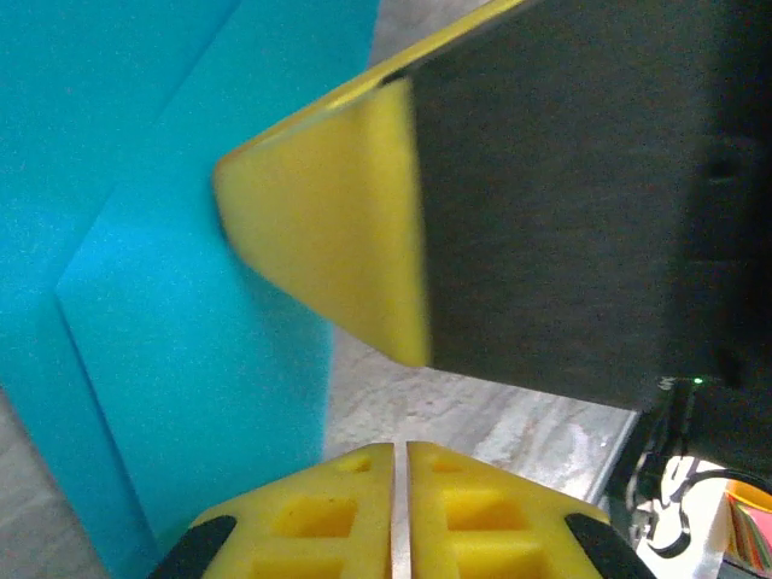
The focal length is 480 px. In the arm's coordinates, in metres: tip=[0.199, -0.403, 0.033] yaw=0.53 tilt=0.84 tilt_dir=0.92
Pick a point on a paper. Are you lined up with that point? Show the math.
Paper: at (157, 302)
Where the gripper would land, going straight down: (338, 437)
Error right in the image ~ -0.037 m
Error up in the image ~ 0.036 m
Image right, in the arm's axes = (cos(yaw), sin(yaw)) = (cos(0.53), sin(0.53)) = (0.863, 0.506)
Image up, in the arm's axes = (-sin(yaw), cos(yaw)) = (-0.506, 0.863)
Move = error right * image right + error up * image up = -0.037 * (0.863, 0.506) + 0.036 * (-0.506, 0.863) = (-0.050, 0.012) m
Target = tip + move = (0.199, -0.403) + (-0.050, 0.012) = (0.149, -0.391) m
Length of the move = sqrt((-0.050)**2 + 0.012**2) = 0.051 m
Lined up (within 0.02 m)? 0.051 >= 0.02, so no
